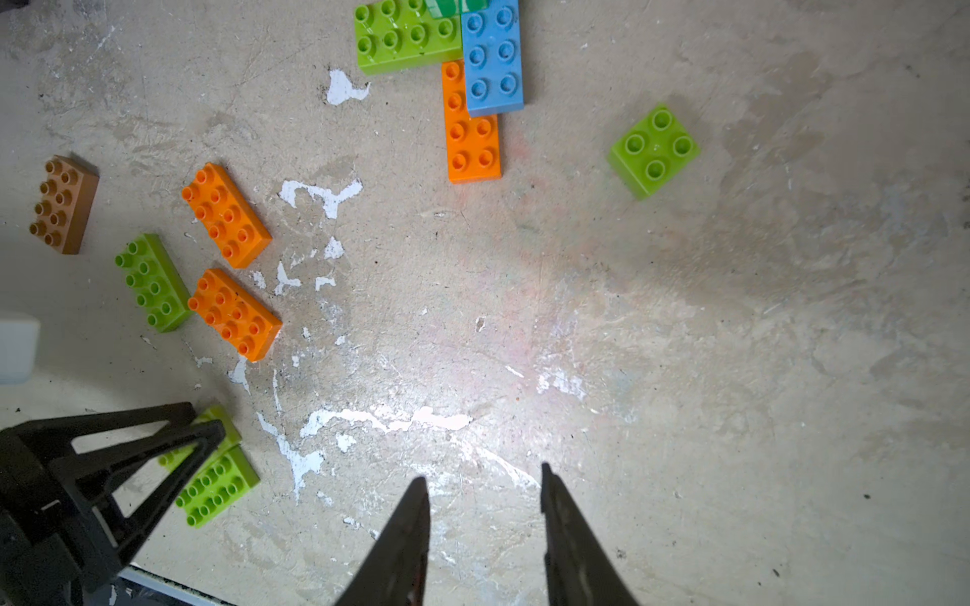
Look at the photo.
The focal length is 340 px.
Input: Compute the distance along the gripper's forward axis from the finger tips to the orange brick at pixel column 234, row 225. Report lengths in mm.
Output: 168 mm
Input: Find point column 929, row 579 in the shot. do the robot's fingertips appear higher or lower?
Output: higher
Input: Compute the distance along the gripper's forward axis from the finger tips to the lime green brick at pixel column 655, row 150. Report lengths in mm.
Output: 127 mm
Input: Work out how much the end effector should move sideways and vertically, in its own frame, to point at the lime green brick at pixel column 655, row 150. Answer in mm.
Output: 87 mm to the right / 75 mm up
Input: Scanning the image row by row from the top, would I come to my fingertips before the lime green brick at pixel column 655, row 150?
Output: no
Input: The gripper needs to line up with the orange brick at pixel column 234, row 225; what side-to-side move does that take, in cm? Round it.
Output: 17 cm to the left
